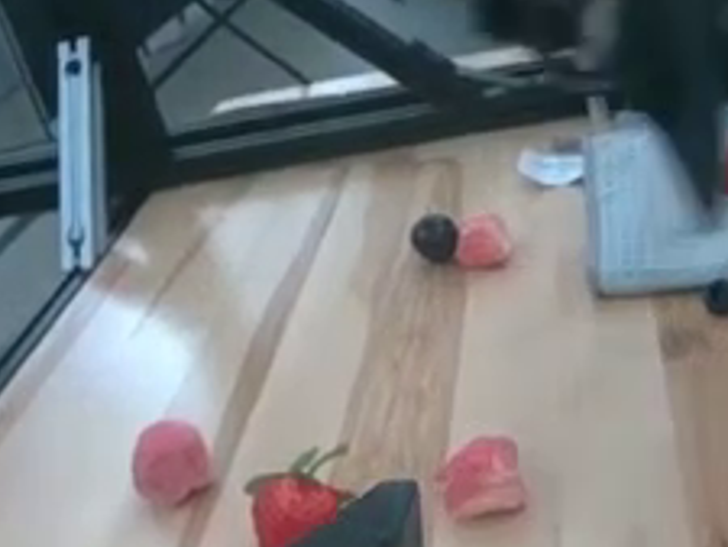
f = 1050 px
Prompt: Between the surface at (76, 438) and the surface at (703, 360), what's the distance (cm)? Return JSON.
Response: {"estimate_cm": 27.6}

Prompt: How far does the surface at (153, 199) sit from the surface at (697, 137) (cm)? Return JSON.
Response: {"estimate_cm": 52.1}

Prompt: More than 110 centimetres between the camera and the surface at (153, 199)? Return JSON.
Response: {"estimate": false}

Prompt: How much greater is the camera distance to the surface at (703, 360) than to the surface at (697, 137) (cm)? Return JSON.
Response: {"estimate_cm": 13.7}

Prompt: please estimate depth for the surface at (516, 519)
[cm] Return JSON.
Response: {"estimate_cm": 35.7}

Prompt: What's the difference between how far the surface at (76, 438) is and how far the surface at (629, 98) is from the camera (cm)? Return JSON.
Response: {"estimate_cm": 18.9}

